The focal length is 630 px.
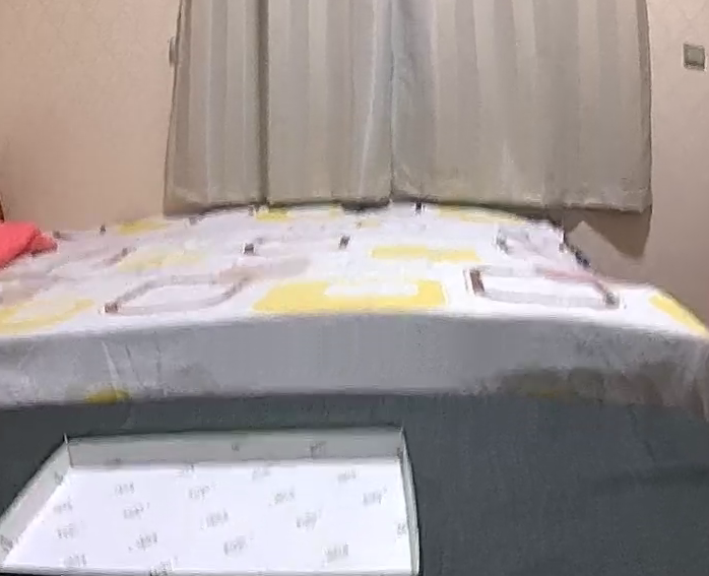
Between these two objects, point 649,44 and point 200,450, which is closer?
point 200,450

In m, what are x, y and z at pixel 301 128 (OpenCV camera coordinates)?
(-0.178, -0.548, 2.067)

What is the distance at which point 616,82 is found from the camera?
1942mm

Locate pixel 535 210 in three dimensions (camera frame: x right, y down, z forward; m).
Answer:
(0.616, -0.287, 2.095)

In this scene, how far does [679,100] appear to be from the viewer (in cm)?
198.2

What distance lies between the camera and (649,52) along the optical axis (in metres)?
1.92

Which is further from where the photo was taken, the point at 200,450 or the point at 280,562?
the point at 200,450

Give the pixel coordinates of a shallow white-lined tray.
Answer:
[200, 569]

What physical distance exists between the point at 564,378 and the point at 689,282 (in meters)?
1.73

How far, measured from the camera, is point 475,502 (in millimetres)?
474

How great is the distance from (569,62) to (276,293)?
153.6 cm

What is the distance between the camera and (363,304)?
804 mm

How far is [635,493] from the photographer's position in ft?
1.53

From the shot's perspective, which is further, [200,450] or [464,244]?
[464,244]

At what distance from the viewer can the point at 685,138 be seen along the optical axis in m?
2.01

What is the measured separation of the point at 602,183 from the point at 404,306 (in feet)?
4.95

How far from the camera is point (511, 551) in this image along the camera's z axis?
0.40m

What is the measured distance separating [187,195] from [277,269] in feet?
3.96
